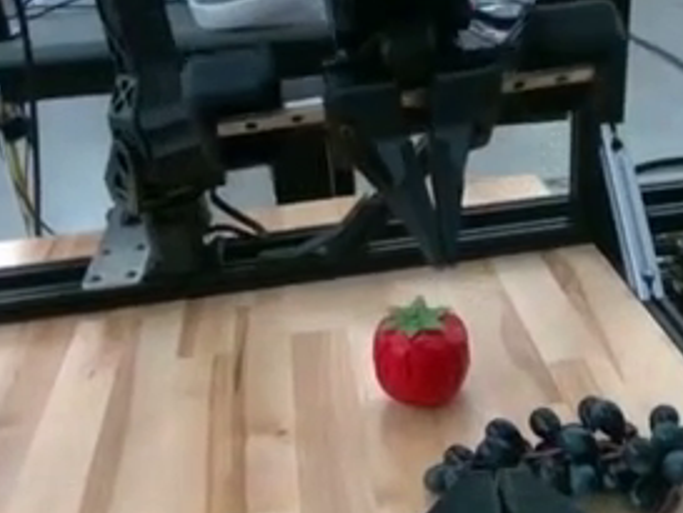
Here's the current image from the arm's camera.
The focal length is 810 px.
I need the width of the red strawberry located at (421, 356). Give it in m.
0.06 m
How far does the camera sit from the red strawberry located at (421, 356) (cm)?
51 cm
